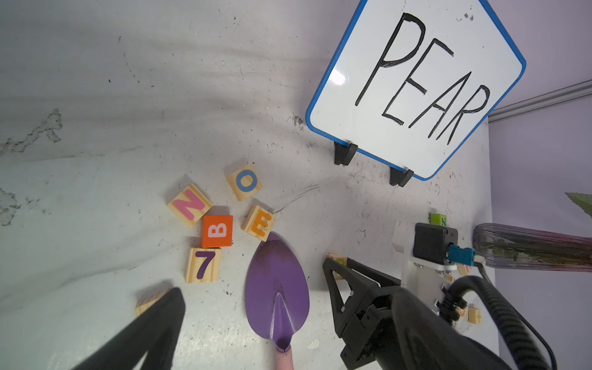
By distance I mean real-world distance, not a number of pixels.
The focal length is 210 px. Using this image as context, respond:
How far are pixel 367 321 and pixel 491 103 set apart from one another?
0.379 metres

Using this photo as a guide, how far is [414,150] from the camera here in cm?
34.8

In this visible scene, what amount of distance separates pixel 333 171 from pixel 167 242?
22.9 centimetres

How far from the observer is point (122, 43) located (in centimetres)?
19.9

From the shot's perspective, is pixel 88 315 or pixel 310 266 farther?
pixel 310 266

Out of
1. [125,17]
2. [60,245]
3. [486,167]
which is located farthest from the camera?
[486,167]

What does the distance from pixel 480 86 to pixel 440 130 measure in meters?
0.074

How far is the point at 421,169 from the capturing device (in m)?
0.380

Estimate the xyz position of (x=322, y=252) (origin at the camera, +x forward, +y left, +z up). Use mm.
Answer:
(292, -44, -92)

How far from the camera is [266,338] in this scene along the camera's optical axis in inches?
8.50

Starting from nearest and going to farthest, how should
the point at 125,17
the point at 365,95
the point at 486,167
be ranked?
the point at 125,17 < the point at 365,95 < the point at 486,167

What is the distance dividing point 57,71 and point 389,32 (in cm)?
32.3

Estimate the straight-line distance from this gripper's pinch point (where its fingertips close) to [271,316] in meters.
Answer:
0.150

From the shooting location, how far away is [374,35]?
0.234m

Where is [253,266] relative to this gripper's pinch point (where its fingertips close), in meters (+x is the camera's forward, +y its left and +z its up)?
(0.141, 0.043, -0.039)

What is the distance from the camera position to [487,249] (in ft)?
1.689

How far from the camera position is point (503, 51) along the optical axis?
0.288 m

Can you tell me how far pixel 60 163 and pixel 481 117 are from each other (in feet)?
1.797

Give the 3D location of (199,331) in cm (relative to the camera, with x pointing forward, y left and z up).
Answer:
(20.6, 9.2, -13.9)

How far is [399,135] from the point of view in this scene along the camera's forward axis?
12.70 inches

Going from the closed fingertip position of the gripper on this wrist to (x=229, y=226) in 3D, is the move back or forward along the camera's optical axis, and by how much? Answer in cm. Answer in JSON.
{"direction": "forward", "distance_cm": 12.2}

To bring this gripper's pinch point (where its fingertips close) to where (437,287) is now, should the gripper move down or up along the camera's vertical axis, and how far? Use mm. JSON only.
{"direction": "down", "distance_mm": 35}

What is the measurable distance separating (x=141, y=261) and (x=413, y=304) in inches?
8.46

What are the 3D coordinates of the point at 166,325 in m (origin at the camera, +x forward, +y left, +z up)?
(0.081, 0.049, -0.053)

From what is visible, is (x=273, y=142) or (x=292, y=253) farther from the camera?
(x=273, y=142)

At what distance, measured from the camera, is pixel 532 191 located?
0.605 m

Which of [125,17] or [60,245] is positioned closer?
[60,245]
